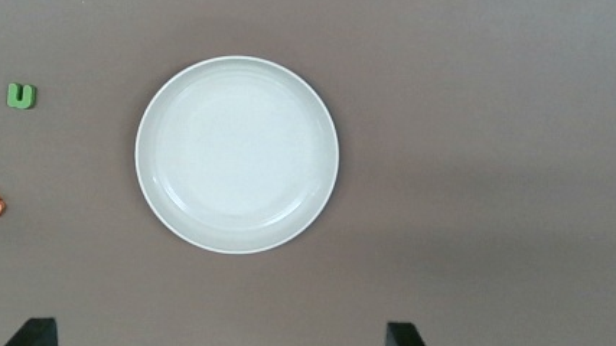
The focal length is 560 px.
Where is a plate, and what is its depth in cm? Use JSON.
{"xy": [235, 147], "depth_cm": 56.3}
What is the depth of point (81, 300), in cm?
59.8
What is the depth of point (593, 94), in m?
0.56
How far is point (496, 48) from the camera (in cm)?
55.3
